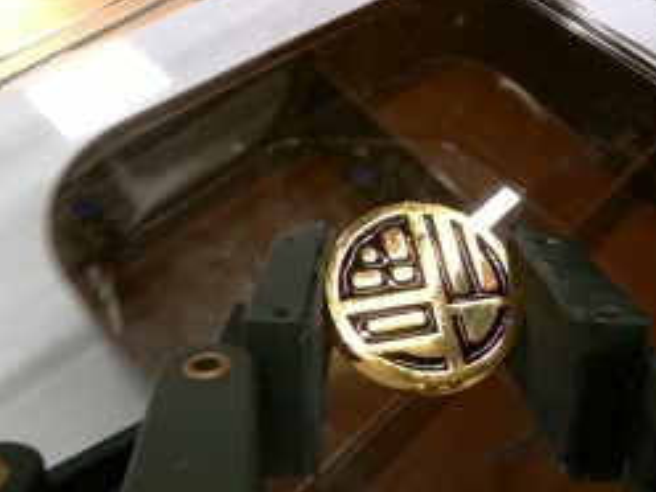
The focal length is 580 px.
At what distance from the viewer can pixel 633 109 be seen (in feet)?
0.88

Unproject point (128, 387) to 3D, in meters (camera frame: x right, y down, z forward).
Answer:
(-0.073, 0.052, 0.216)

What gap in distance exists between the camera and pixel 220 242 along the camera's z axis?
0.25 m

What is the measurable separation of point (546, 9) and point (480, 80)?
5.3 centimetres

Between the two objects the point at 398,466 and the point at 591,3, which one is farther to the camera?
the point at 591,3

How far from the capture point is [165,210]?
253 mm

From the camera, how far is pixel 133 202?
0.24 meters

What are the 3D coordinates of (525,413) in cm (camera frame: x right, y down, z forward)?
(8.0, 6.8, 22.7)

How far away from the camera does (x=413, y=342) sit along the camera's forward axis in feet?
0.29

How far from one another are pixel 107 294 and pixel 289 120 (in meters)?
0.11

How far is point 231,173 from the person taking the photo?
267 mm

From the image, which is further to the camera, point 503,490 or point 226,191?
point 226,191

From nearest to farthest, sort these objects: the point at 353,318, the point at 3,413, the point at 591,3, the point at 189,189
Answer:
the point at 353,318 < the point at 3,413 < the point at 189,189 < the point at 591,3

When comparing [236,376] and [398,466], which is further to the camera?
[398,466]

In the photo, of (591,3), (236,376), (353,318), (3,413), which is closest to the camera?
(236,376)

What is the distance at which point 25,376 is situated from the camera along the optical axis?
0.21 m

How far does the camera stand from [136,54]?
0.31m

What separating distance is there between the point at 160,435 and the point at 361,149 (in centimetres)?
23.6

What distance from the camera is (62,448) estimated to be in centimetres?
20.3

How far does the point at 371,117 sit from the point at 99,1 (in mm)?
192

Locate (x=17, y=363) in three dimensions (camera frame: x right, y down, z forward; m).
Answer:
(-0.112, 0.043, 0.216)

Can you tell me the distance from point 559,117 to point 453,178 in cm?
7.3

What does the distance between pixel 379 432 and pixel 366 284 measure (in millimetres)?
139
